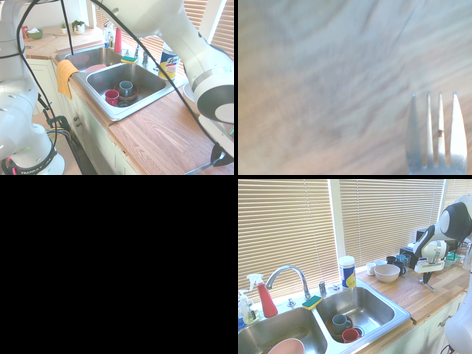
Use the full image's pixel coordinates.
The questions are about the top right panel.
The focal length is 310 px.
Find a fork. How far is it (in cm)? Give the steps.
Pixel: (435, 169)
Edge pixels: (407, 167), (466, 167)
Apparent size = 466 - 407 = 59 px
Real size ≈ 2.7 cm
Distance = focal length * real size / apparent size = 310 * 2.7 / 59 = 14.2 cm
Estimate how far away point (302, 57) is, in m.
0.150
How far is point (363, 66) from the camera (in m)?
0.149
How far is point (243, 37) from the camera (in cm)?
15.1
